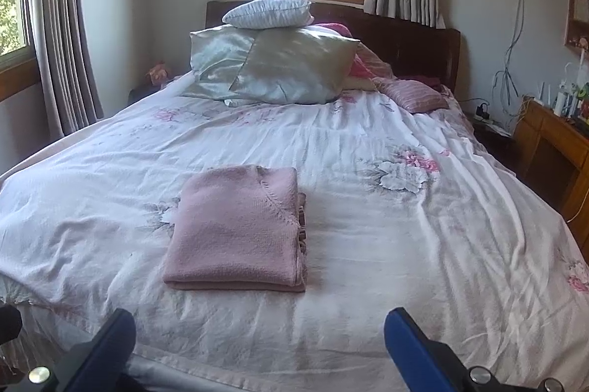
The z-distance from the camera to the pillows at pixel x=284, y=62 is 110.2 cm.
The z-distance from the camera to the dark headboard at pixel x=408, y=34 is 155.7 cm.
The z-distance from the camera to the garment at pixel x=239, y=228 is 47.7 cm.
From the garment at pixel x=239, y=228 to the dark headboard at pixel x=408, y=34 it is 197.4 cm.
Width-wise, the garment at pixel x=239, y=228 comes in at 21.2 cm.
